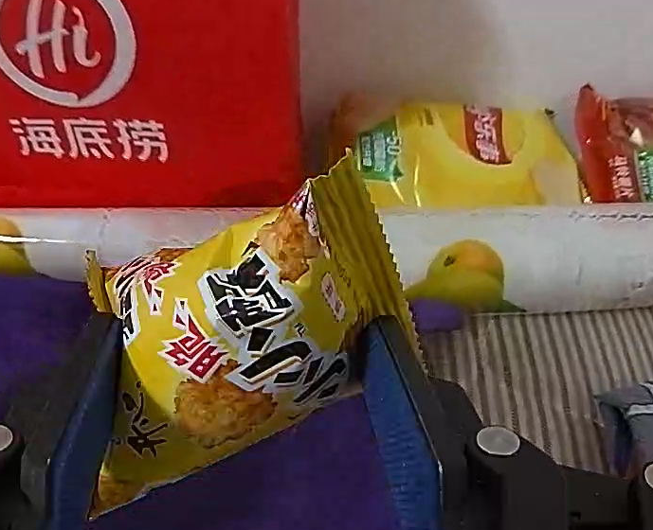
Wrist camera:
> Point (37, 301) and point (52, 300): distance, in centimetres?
1.0 cm
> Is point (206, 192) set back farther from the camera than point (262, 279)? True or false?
true
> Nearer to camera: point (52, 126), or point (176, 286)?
point (176, 286)
